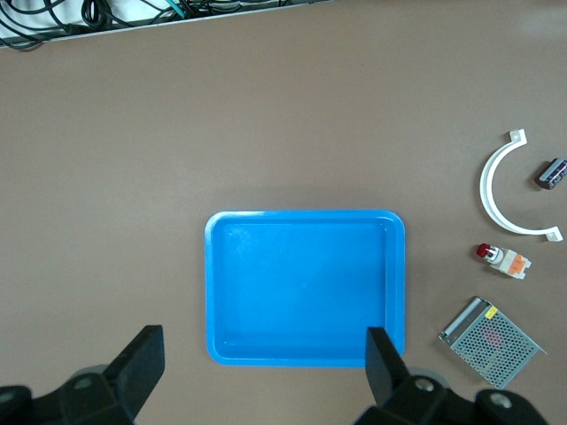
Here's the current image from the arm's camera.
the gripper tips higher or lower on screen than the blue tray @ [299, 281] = lower
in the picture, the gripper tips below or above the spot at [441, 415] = above
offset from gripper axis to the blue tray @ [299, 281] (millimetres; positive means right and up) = (33, -89)
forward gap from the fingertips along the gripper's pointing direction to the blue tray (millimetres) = 430
